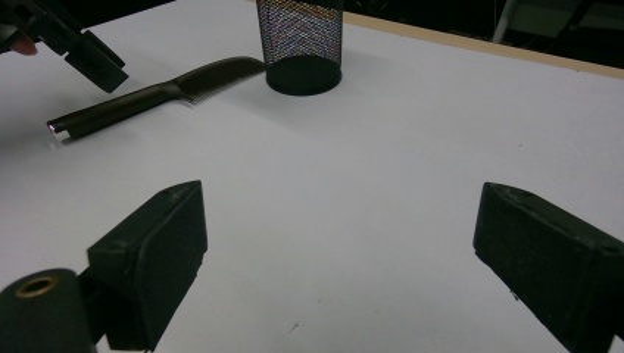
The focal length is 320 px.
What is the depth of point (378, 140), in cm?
26.9
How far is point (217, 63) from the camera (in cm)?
37.4
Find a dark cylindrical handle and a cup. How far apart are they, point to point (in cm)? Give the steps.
Dark cylindrical handle: pixel (86, 121), depth ~ 27.9 cm
Cup: pixel (299, 22), depth ~ 27.5 cm
Gap in the image plane ~ 20.6 cm
Depth gap = 27.9 - 27.5 = 0.4 cm
Distance = sqrt(gap in the image plane**2 + depth gap**2) = sqrt(20.6**2 + 0.4**2) = 20.6 cm
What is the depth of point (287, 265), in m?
0.19
